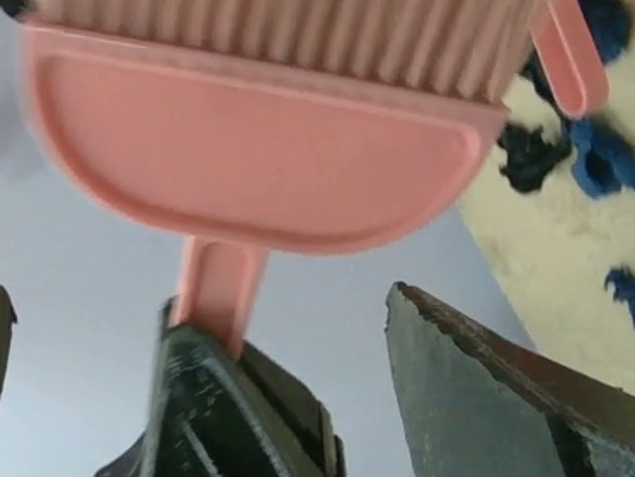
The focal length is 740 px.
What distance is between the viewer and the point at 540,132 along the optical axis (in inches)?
19.38

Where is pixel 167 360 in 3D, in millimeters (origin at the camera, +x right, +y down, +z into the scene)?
(-45, 36, 215)

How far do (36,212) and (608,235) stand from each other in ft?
1.774

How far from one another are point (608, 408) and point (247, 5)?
0.110 meters

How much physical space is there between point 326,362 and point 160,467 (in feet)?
1.801

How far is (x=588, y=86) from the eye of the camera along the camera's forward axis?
1.144ft

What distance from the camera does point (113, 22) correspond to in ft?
0.530

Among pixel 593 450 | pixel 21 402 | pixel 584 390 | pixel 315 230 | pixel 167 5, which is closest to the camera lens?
pixel 593 450

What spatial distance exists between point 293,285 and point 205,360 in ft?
1.855

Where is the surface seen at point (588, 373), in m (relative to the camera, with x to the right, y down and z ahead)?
(0.219, 0.111, 0.657)

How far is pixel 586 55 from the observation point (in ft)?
1.141

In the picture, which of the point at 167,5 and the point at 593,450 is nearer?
the point at 593,450

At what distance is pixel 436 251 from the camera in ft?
2.617

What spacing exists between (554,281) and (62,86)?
0.516 metres

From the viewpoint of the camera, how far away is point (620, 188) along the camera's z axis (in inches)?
17.35

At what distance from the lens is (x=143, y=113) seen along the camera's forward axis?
0.172m

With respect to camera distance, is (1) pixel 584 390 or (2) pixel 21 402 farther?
(2) pixel 21 402

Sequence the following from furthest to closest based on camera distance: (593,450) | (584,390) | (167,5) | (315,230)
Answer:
(315,230) > (167,5) > (584,390) > (593,450)

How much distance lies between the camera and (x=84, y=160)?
18.0 centimetres

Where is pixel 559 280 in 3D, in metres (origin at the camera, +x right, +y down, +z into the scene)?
(0.183, 0.032, 0.610)

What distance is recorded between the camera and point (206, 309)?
0.213 m

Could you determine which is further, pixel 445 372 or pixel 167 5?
pixel 167 5

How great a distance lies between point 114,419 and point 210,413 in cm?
57.2
